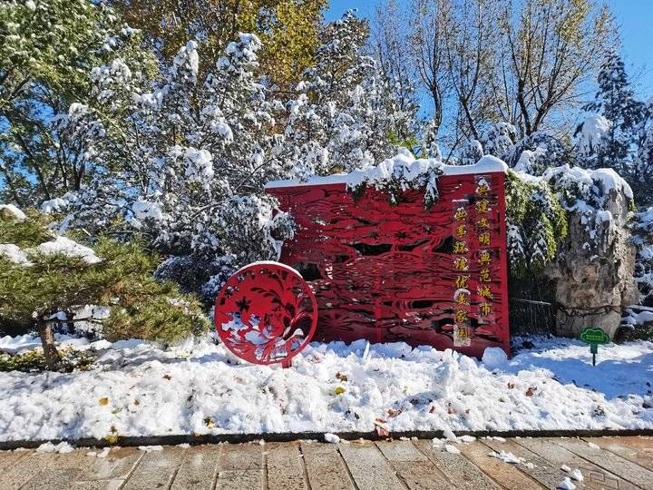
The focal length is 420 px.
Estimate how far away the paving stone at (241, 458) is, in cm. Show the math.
Endpoints: (221, 457), (263, 456)
Actual size ≈ 24.6 cm
Apparent size = √((263 − 221)² + (457 − 456)²) = 42 px
Depth = focal length × actual size ÷ apparent size = 420 × 24.6 ÷ 42 = 246.0 cm
